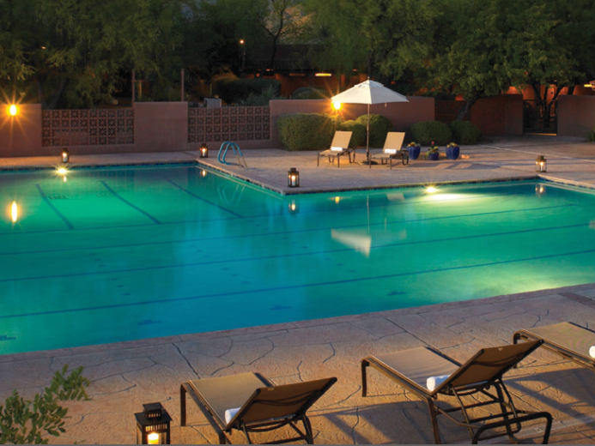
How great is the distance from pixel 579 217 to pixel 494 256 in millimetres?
3552

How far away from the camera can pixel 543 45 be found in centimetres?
2521

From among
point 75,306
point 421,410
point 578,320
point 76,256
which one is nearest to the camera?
point 421,410

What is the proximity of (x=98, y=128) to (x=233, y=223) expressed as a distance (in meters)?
10.8

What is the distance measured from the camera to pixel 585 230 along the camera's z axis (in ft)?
42.0

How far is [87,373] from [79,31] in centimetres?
1998

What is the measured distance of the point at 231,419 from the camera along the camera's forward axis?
4.36m

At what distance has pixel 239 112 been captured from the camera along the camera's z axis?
952 inches

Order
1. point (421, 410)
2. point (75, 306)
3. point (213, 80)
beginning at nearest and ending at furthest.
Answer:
point (421, 410), point (75, 306), point (213, 80)

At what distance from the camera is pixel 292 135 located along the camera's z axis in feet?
76.4

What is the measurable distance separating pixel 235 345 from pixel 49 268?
4.82 m

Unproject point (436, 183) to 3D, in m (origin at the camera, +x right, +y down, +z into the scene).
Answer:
(2.97, -0.84, 16.70)

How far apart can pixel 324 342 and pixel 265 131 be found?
18.5 metres

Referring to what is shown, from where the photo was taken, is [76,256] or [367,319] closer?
[367,319]

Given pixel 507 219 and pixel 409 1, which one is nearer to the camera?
pixel 507 219

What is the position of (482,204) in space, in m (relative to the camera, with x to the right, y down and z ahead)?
(3.56, -0.35, 15.03)

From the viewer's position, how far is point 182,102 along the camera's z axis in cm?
2326

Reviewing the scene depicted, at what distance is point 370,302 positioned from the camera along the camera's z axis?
9082 millimetres

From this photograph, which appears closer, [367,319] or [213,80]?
[367,319]

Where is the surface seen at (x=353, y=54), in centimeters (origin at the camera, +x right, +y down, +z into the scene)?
(202, -613, 2831)

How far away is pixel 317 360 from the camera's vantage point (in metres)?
6.17

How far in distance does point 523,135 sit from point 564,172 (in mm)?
11404

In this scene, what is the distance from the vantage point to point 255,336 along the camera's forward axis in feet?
22.2
